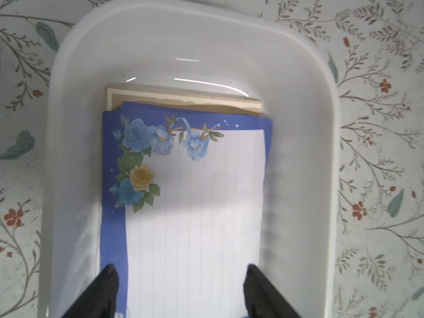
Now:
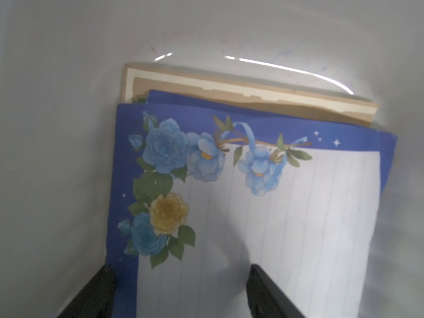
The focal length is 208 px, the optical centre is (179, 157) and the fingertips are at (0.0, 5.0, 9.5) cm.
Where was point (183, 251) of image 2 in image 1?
[153, 200]
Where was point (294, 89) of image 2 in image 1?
[213, 96]
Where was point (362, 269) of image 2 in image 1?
[261, 200]
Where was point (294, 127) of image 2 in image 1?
[214, 118]
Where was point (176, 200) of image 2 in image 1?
[146, 168]
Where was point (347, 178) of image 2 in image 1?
[246, 146]
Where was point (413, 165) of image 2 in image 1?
[284, 135]
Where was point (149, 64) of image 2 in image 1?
[122, 84]
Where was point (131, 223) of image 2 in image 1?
[118, 186]
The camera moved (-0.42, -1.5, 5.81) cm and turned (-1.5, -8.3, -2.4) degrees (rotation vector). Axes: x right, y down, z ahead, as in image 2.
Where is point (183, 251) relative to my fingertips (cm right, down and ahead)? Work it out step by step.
Same point in image 1: (153, 200)
Lens distortion: small
Corrected for the turn = (153, 200) rotated by (1.5, 8.3, 2.4) degrees = (182, 194)
Shift in y = 194 - 251 = -57 px
Pixels from centre = 194 - 157 = 37 px
Depth = (focal length · move down - pixels from centre · move ahead) / shift = (208 · (-1.5) - 37 · 5.81) / (-57) = (-312 - 214.97) / (-57) = -526.97 / (-57) = 9.2 cm
Right of the camera ≈ 0.1 cm
Down from the camera ≈ 3.9 cm
From the fingertips = (right, down, depth) - fingertips = (0.1, 3.9, 9.2) - (0.0, 5.0, 9.5) = (0.1, -1.1, -0.3) cm
Between the fingers? maybe
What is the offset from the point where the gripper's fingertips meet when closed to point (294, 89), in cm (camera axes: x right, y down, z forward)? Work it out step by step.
Same point in image 1: (213, 96)
Lens distortion: small
Corrected for the turn = (213, 96) rotated by (1.5, 8.3, 2.4) degrees = (248, 90)
Shift in x = 248 - 294 = -46 px
Pixels from centre = 248 - 179 = 69 px
Depth = (focal length · move right - pixels from centre · move ahead) / shift = (208 · (-0.42) - 69 · 5.81) / (-46) = (-87.36 - 400.89) / (-46) = -488.25 / (-46) = 10.6 cm
Right of the camera ≈ 5.9 cm
Down from the camera ≈ -3.3 cm
From the fingertips = (right, down, depth) - fingertips = (5.9, -3.3, 10.6) - (0.0, 5.0, 9.5) = (5.9, -8.3, 1.1) cm
Between the fingers? no
